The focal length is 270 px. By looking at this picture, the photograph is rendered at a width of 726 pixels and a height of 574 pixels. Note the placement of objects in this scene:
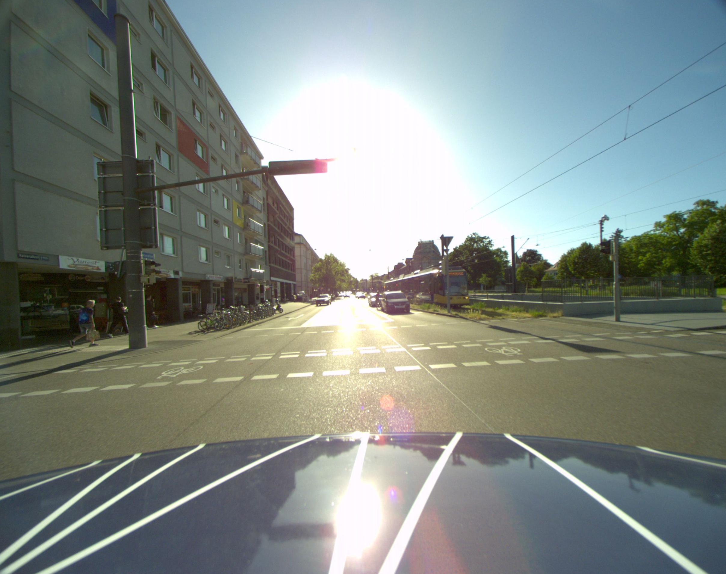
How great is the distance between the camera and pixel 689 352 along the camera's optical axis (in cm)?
615

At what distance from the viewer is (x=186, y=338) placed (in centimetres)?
1238

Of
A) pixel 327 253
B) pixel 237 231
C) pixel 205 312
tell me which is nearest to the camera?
pixel 205 312

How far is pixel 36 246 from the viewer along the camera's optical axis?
34.0 ft

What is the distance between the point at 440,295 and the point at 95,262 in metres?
19.7

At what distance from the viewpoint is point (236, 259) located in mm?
28414

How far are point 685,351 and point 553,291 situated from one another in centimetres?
775

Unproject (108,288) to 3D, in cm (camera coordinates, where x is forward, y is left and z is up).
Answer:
(1438, 1316, -10)

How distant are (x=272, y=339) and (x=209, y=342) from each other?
2.61 metres

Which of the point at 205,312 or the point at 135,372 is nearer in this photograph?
the point at 135,372

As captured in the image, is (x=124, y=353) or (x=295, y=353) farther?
(x=124, y=353)

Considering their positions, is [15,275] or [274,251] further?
[274,251]

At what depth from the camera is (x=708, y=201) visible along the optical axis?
6750 centimetres

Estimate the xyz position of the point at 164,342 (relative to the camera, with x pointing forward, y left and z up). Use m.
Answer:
(11.52, 8.31, -2.34)

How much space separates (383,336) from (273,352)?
4040mm

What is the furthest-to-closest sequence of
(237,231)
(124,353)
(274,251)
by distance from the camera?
(274,251) > (237,231) > (124,353)

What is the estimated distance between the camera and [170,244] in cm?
1842

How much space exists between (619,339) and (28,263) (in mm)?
19806

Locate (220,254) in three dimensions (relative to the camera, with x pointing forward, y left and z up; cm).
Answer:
(2504, 1287, 286)

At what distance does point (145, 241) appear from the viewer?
10.3 m

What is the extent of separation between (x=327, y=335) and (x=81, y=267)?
434 inches

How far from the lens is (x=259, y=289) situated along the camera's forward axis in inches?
1499

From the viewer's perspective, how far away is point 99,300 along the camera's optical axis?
16235 millimetres
